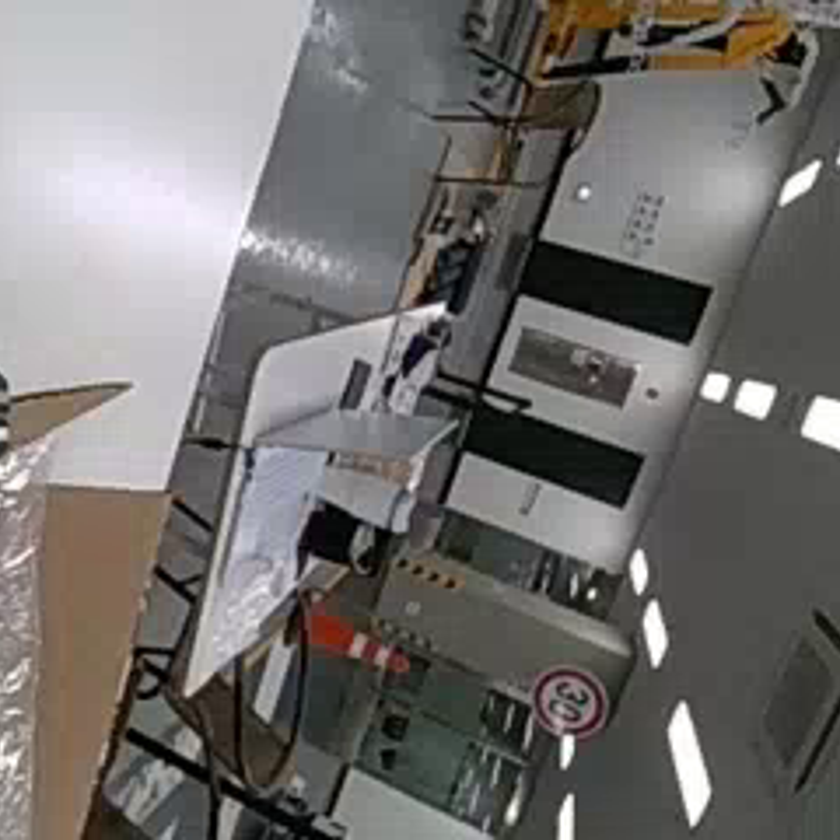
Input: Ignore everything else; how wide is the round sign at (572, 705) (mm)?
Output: The round sign at (572, 705): about 436 millimetres.
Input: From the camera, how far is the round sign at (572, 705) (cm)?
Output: Around 464.6 centimetres.
